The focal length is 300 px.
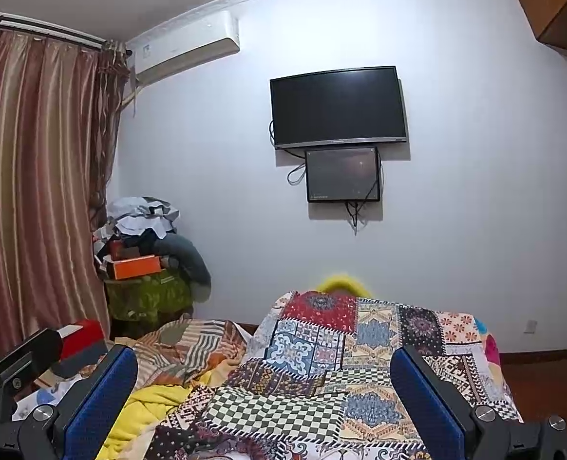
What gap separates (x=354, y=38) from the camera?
59.00 inches

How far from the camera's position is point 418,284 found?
60.83 inches

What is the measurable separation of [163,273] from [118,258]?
0.299 meters

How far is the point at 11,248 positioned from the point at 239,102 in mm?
1644

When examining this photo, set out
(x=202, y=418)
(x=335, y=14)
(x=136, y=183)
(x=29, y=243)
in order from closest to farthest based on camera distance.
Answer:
(x=202, y=418)
(x=29, y=243)
(x=335, y=14)
(x=136, y=183)

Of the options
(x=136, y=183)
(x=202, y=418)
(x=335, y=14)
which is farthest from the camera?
(x=136, y=183)

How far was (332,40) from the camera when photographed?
5.055 ft

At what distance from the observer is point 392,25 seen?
141.1 cm

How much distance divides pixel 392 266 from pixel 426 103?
0.935 meters

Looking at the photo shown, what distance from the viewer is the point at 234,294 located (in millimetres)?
1915

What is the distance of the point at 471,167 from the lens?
138.0 centimetres

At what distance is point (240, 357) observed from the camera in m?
0.877

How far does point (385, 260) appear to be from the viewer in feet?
5.235

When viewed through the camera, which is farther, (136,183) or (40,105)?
(136,183)

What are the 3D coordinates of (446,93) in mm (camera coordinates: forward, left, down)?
(1375, -911, -778)

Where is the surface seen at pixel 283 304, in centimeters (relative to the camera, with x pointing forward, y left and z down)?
(102.9, 0.0, 25.9)

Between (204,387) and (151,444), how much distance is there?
20.1 cm

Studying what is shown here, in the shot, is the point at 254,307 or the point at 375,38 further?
the point at 254,307

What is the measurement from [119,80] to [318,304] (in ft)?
7.451

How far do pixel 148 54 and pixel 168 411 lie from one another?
7.457 ft

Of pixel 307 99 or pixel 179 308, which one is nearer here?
pixel 307 99

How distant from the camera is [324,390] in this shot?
0.600 meters

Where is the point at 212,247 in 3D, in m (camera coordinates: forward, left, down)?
(1.920, 0.459, 0.107)
